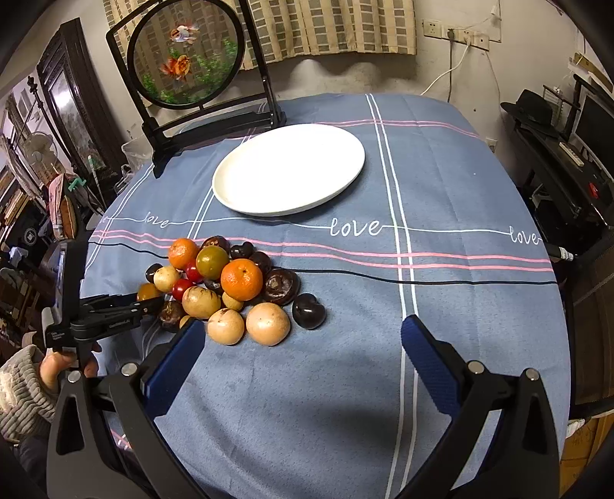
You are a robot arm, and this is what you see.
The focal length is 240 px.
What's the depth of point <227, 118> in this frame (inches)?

~18.8in

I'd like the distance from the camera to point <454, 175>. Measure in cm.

~30.0cm

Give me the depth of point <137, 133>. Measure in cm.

~118.2cm

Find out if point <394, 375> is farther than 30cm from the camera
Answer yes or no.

no

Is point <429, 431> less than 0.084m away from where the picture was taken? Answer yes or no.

no

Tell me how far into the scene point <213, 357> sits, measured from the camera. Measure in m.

~0.229m

